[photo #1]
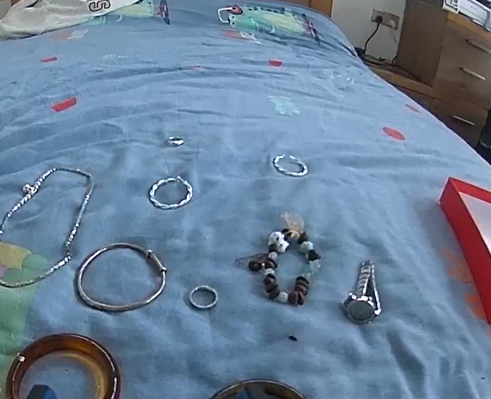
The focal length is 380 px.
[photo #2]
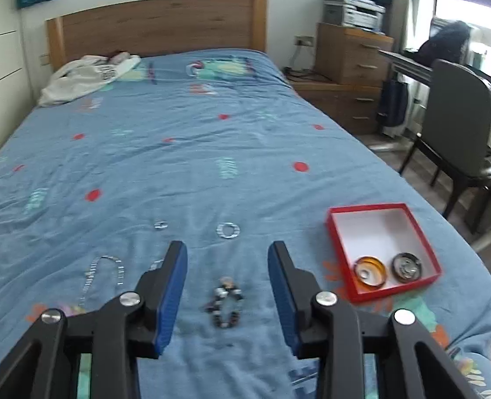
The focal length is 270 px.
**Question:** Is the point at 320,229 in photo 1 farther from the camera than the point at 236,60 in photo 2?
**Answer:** No

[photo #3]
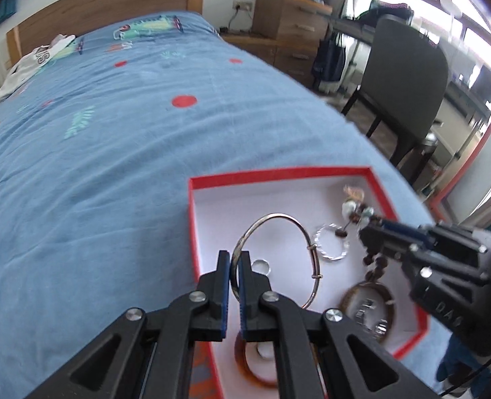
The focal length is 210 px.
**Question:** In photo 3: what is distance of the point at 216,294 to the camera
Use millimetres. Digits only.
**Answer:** 80

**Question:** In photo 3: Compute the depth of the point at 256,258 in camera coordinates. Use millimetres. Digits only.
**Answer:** 176

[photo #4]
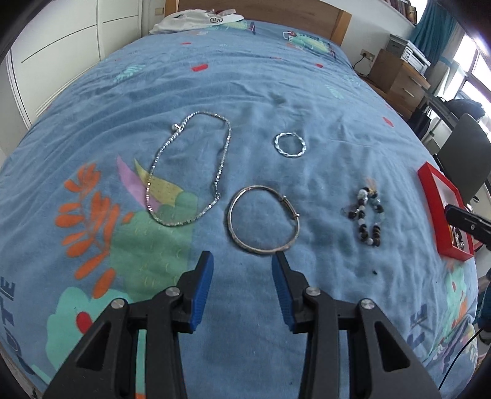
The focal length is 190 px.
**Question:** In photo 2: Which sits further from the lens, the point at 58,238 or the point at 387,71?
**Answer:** point at 387,71

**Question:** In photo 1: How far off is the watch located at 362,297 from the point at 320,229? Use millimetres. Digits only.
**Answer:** 86

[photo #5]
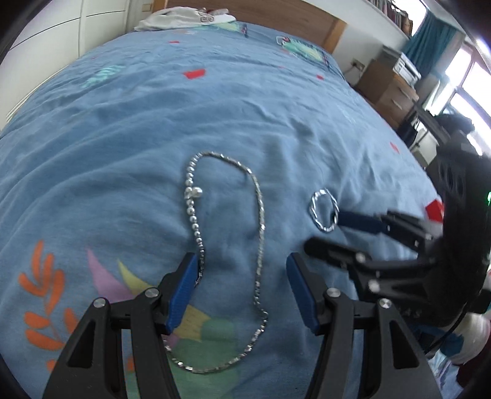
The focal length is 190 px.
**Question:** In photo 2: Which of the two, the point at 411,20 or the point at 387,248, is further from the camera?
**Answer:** point at 411,20

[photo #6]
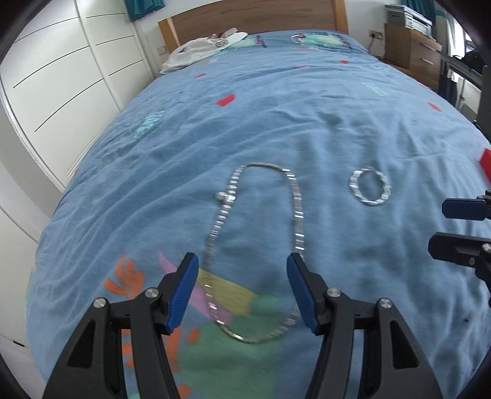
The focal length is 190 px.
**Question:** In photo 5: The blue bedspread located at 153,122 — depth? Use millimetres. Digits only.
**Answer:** 155

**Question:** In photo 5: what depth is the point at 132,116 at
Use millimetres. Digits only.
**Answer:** 154

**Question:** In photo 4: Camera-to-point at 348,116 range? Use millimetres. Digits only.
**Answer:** 315

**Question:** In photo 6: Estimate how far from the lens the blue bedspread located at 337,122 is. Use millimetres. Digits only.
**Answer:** 211

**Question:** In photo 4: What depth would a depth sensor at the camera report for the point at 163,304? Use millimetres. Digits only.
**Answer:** 66

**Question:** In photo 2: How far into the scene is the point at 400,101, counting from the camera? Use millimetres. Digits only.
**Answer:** 1622

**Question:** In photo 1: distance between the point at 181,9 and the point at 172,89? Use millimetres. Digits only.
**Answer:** 922

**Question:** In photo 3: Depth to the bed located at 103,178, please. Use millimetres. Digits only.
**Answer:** 197

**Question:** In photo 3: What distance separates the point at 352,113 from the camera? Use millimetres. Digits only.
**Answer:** 1484

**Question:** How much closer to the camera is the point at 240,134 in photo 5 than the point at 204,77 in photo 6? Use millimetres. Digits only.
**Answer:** 322

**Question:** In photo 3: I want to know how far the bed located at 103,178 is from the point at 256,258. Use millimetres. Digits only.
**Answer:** 191

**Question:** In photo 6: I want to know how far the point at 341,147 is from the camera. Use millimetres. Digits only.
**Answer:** 183

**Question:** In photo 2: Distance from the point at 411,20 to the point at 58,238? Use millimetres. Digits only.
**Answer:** 2479

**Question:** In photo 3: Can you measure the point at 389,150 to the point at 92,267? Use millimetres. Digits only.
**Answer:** 1687

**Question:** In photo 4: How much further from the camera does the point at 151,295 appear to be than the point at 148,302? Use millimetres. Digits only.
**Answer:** 52

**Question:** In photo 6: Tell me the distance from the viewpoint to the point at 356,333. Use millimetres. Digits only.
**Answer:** 94

